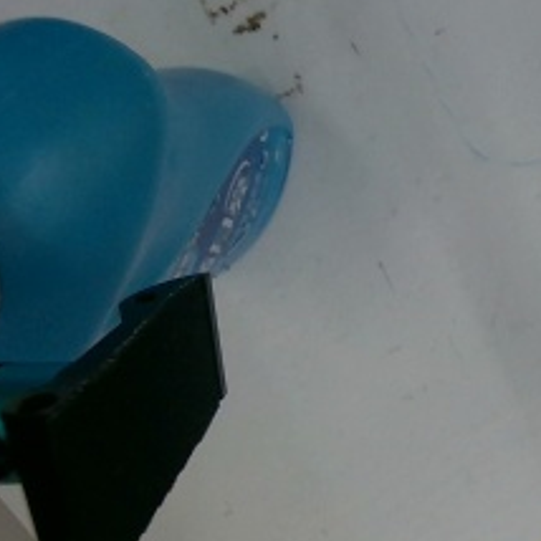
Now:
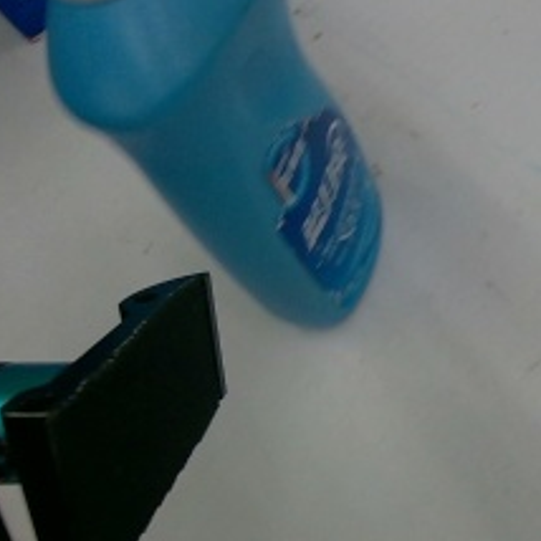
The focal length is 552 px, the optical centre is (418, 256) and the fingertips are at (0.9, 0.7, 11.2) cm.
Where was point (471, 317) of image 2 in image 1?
[354, 290]
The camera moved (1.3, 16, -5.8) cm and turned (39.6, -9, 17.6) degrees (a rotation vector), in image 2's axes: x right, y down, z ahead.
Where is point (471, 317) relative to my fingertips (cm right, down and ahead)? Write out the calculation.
In image 1: (354, 290)
Lens distortion: small
Corrected for the turn = (354, 290) rotated by (-39.6, 9, -17.6) degrees = (530, 776)
Disparity in y = 776 - 317 = 459 px
Pixels from centre = 776 - 256 = 520 px
Depth = (focal length × move down - pixels from centre × move ahead) / disparity = (552 × 16 - 520 × (-5.8)) / 459 = (8832 - (-3016)) / 459 = 11848 / 459 = 25.8 cm
Right of the camera = (x - centre x) × depth / focal length = (471 - 418) × 25.8 / 552 = 2.5 cm
Down from the camera = (y - centre y) × depth / focal length = (317 - 256) × 25.8 / 552 = 2.9 cm
From the fingertips = (right, down, depth) - fingertips = (2.5, 2.9, 25.8) - (0.9, 0.7, 11.2) = (1.6, 2.2, 14.6) cm
Between the fingers? no
